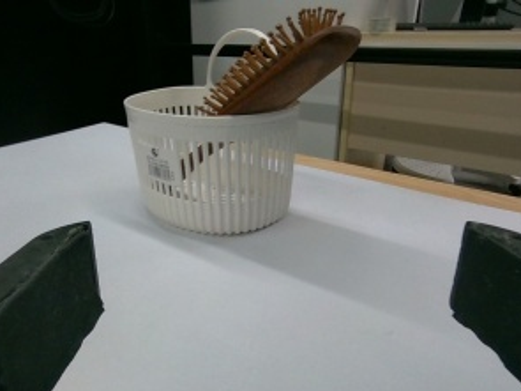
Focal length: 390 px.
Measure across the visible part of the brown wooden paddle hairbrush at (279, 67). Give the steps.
Real size ≈ 4.6 cm
Edge pixels: (259, 42), (300, 95)
Size in pixels = √((300 − 259)² + (95 − 42)²) = 67 px
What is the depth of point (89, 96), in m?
1.53
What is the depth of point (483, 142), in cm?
125.0
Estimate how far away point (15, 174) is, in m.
0.47
